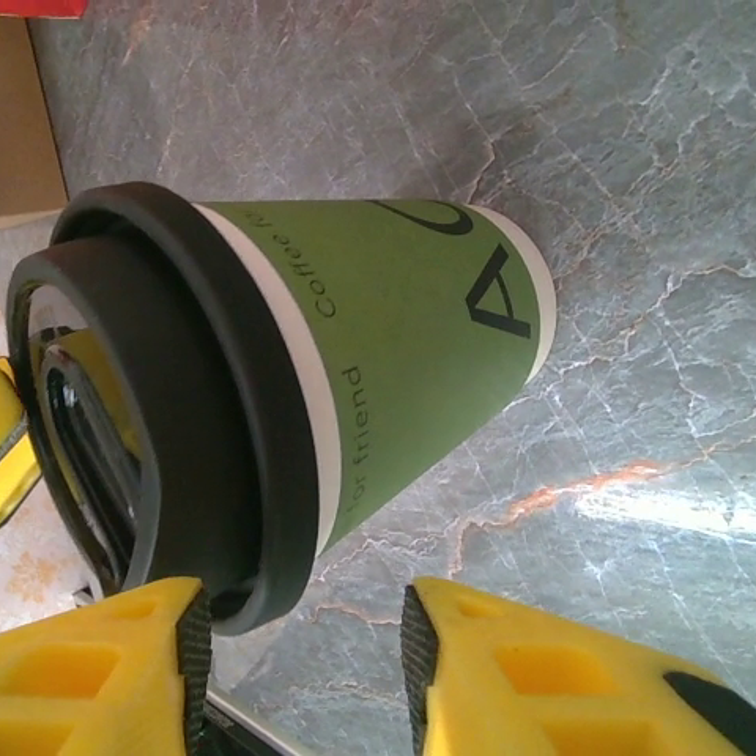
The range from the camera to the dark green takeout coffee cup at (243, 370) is 8.9cm.
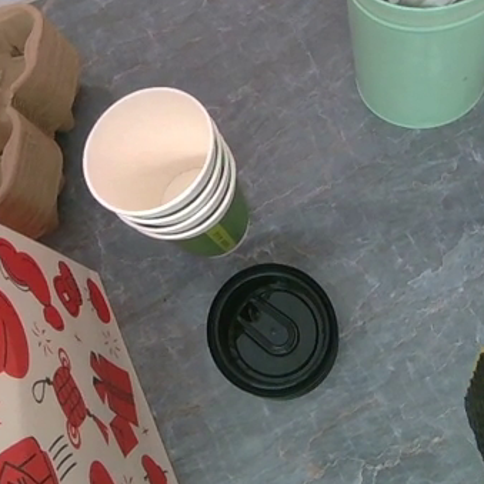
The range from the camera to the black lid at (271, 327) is 39.8cm.
